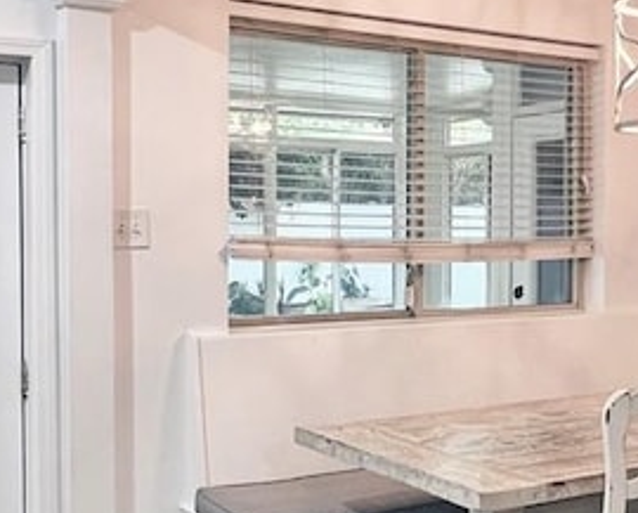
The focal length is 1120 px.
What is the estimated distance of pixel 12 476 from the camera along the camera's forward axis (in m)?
3.45

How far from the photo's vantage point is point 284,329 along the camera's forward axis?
3747 mm

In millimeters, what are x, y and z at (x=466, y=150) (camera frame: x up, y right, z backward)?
(402, 559, -4207)

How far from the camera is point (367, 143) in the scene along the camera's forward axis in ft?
13.1

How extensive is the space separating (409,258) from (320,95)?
659 millimetres

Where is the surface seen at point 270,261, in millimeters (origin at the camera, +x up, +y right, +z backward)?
(-16, -156, -3780)

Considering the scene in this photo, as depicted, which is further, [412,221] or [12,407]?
[412,221]

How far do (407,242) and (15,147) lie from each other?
1385 mm

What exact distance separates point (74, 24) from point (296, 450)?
4.89ft

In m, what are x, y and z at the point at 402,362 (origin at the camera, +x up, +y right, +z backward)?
(-0.37, 0.30, -3.92)

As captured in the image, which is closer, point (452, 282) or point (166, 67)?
point (166, 67)

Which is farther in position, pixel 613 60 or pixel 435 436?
pixel 613 60

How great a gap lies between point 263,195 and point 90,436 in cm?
96

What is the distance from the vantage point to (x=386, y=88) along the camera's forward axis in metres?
4.03

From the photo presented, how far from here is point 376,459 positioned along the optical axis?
282cm

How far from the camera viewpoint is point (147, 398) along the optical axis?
355cm

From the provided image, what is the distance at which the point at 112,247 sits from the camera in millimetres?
3421

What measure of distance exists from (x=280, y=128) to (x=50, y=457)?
1275 millimetres

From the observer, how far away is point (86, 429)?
338 cm

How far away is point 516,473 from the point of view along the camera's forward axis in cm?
261

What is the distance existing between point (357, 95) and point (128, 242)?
39.4 inches
